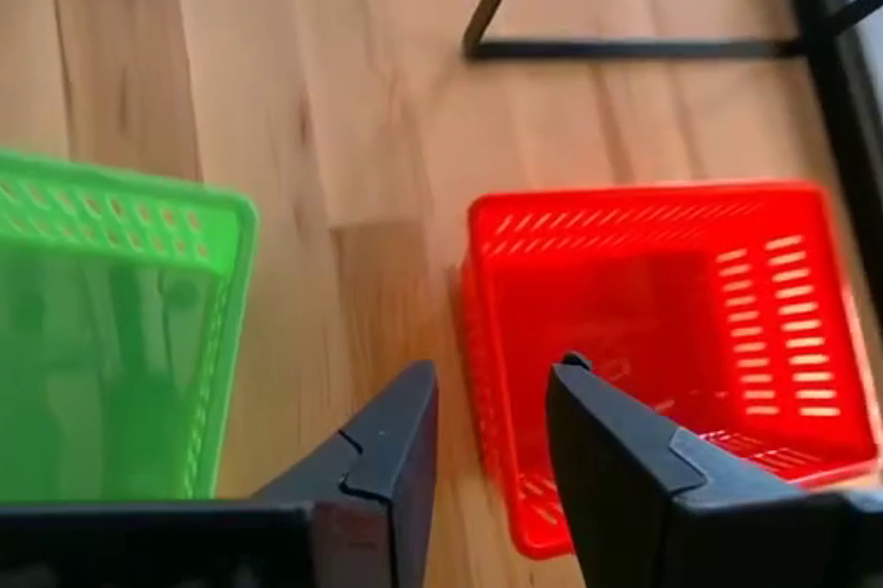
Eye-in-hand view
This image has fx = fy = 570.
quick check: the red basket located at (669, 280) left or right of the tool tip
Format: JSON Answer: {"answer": "right"}
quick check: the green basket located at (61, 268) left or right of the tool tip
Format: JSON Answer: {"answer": "left"}
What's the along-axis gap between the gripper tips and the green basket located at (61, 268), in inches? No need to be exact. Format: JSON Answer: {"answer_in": 3}
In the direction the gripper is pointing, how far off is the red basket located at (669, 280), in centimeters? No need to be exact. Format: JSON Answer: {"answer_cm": 15}
